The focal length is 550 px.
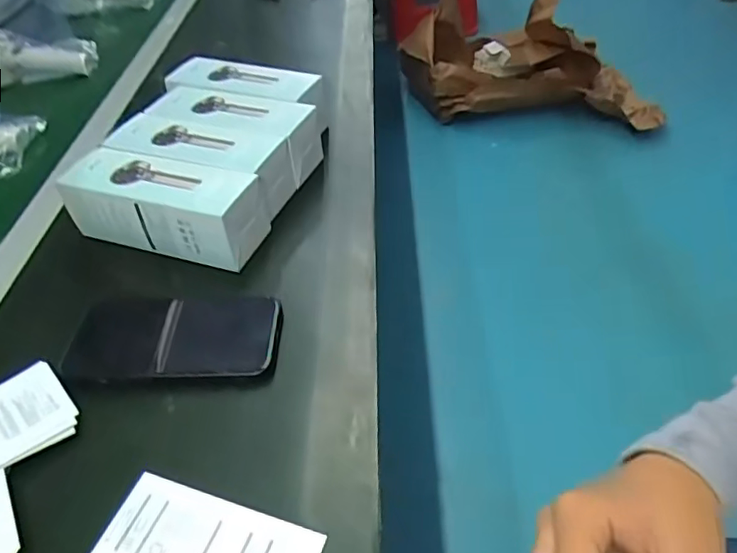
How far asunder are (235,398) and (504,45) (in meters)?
2.038

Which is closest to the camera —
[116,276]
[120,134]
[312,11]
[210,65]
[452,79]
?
[116,276]

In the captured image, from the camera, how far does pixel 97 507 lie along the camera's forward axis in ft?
1.048

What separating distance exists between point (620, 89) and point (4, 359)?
6.711 feet

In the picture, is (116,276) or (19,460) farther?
(116,276)

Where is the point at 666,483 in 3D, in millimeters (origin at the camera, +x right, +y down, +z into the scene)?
(137, 95, 252)

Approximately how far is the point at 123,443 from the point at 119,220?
19.7cm

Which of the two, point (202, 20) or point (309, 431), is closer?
point (309, 431)

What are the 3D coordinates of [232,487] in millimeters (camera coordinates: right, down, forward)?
(-80, 124, 323)

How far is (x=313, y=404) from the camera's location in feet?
1.171

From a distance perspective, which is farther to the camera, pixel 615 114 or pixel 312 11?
pixel 615 114

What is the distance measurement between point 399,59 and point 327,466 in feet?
6.115

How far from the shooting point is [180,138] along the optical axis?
497mm

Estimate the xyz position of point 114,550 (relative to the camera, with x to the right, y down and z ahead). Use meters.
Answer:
(-0.139, 0.151, 0.302)

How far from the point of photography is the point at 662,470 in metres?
0.260

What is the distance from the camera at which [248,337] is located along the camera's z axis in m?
0.387

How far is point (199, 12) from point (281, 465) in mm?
704

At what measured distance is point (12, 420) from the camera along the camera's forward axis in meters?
0.348

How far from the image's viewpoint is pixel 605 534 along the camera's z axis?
0.765 feet

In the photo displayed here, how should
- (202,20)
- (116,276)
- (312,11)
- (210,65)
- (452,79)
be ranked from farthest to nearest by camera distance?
(452,79)
(312,11)
(202,20)
(210,65)
(116,276)

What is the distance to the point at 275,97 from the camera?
1.790 ft

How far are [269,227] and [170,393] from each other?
173mm

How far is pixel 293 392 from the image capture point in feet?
1.192
